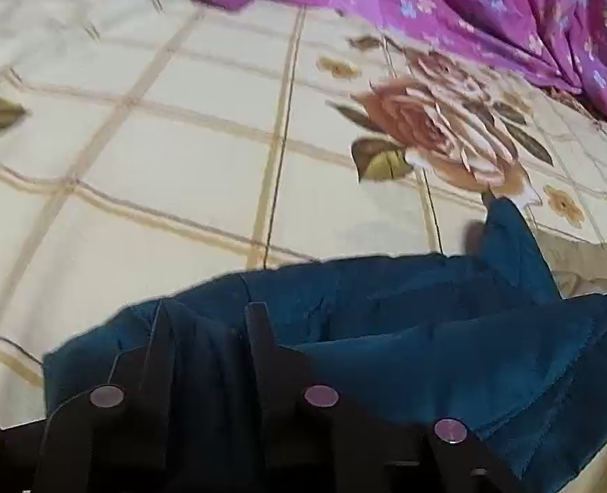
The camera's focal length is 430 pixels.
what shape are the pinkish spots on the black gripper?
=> Round, like small discs
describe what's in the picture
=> A black gripper is at a crumpled dark teal piece of cloth lying on a cream sheet with a rose and line pattern, with purple floral fabric at the top.
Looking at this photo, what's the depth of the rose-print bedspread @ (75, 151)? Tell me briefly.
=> The rose-print bedspread @ (75, 151) sits about 215 mm away.
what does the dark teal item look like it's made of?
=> It looks like soft, slightly shiny fabric.
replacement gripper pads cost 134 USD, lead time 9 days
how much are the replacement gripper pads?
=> 134 USD
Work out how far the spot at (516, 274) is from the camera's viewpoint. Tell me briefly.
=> Close to 223 mm.
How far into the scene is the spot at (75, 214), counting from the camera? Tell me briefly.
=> It's roughly 187 mm from the lens.
